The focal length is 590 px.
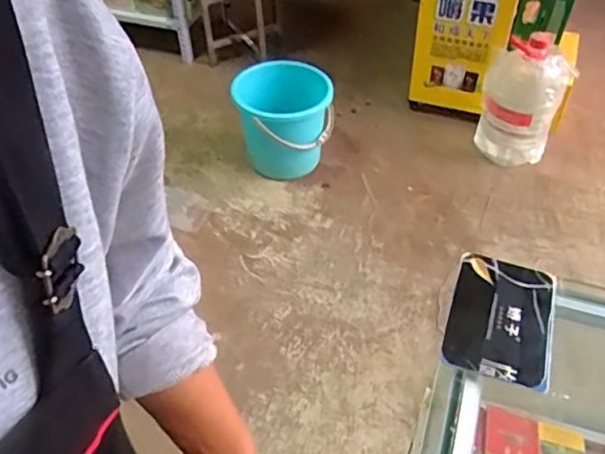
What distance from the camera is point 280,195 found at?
6.362ft

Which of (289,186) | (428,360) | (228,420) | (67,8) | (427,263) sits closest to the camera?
(67,8)

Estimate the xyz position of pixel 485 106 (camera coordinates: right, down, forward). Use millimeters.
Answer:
(650, -428, 2053)

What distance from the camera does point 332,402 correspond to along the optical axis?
57.56 inches

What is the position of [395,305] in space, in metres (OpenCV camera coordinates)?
(0.269, 0.227, 1.689)

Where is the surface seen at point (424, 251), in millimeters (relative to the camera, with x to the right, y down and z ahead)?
(375, 77, 1798)

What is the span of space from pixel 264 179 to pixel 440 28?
785 mm

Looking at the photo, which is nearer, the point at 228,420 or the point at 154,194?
the point at 154,194

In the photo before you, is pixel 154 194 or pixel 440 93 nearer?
pixel 154 194

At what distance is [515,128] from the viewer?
78.07 inches

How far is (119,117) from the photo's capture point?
272 millimetres

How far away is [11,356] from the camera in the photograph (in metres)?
0.233

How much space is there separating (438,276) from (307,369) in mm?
478

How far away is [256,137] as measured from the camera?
1852 millimetres

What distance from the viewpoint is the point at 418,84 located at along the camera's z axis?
2.151 m

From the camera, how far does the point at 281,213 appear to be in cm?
188.2

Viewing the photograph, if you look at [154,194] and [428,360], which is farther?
[428,360]

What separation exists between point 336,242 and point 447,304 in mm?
389

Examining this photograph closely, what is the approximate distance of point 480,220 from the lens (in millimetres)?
1899

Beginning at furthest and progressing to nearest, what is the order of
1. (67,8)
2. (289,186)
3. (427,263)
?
(289,186) → (427,263) → (67,8)

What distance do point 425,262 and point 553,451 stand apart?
107.3 centimetres

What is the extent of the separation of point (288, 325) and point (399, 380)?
0.331 meters

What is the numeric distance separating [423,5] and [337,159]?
0.584m
